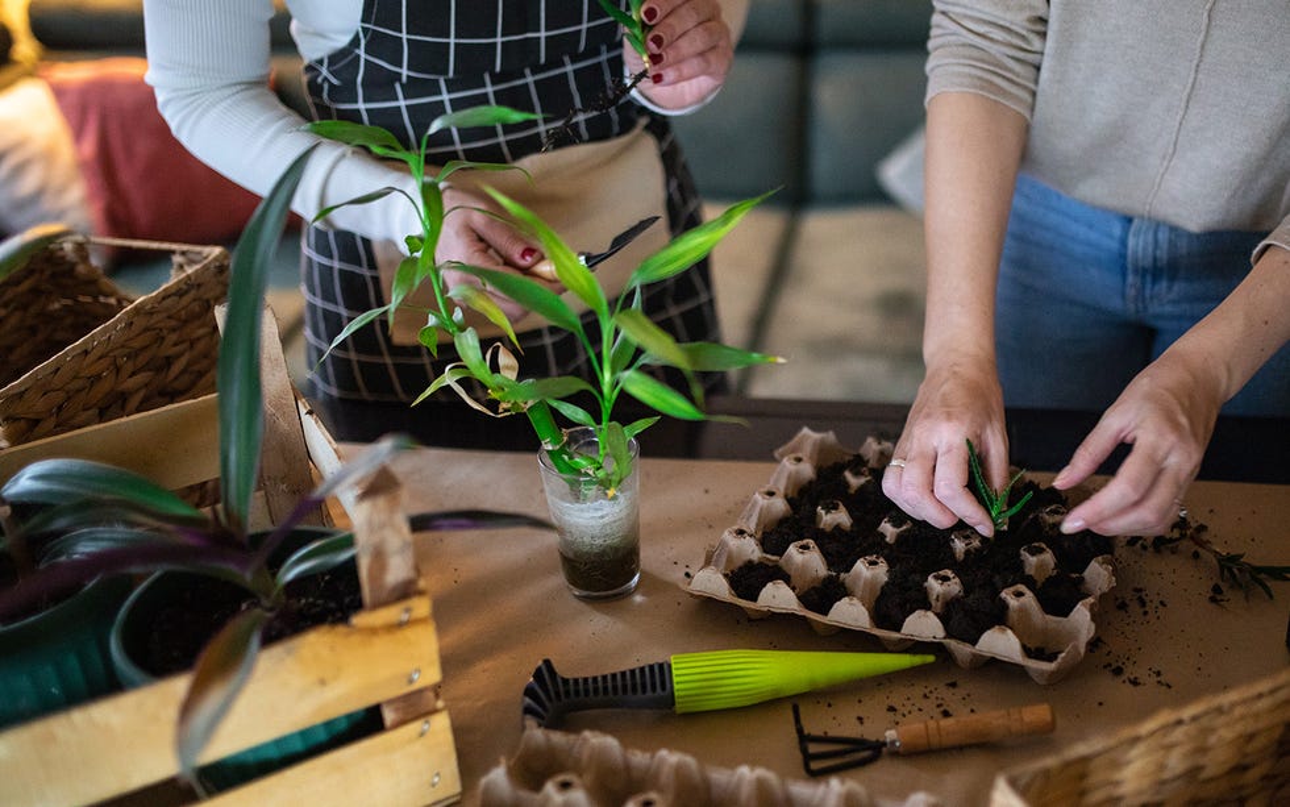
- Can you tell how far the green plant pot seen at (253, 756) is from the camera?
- 0.911 m, roughly.
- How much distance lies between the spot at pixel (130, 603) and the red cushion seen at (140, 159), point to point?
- About 1.773 m, straight-line.
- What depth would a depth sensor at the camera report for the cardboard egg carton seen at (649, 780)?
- I'd estimate 0.943 m.
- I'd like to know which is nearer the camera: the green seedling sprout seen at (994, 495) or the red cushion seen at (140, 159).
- The green seedling sprout is closest.
